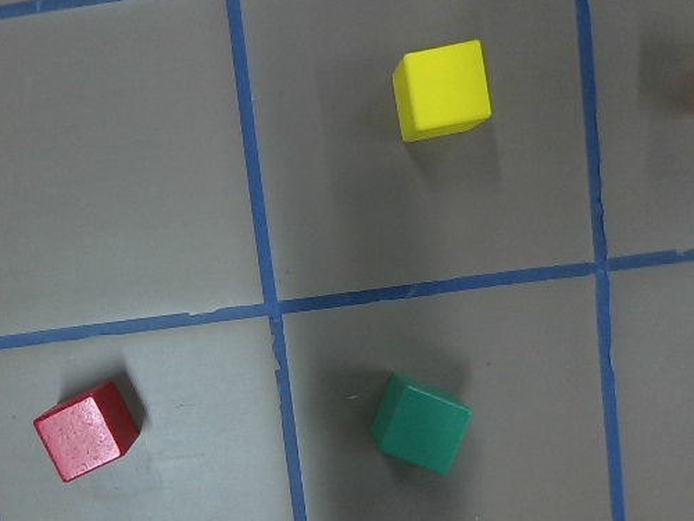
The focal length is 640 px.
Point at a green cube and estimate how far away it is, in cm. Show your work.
Location: (419, 427)
Edge pixels: (407, 460), (434, 388)
Span in pixels = √((434 - 407)² + (460 - 388)²) = 77 px
Physical span ≈ 5.2 cm
Distance from the camera = focal length · physical span / span in pixels = 640 · 5.2 / 77 = 43.2 cm
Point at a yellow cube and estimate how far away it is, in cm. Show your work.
Location: (440, 86)
Edge pixels: (433, 49), (449, 132)
Span in pixels = √((449 - 433)² + (132 - 49)²) = 85 px
Physical span ≈ 5.4 cm
Distance from the camera = focal length · physical span / span in pixels = 640 · 5.4 / 85 = 40.7 cm
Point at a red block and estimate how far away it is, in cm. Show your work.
Location: (89, 431)
Edge pixels: (47, 451), (128, 411)
Span in pixels = √((128 - 47)² + (451 - 411)²) = 90 px
Physical span ≈ 6.3 cm
Distance from the camera = focal length · physical span / span in pixels = 640 · 6.3 / 90 = 44.8 cm
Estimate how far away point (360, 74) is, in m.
0.464
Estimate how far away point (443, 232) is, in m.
0.473
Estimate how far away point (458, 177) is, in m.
0.469
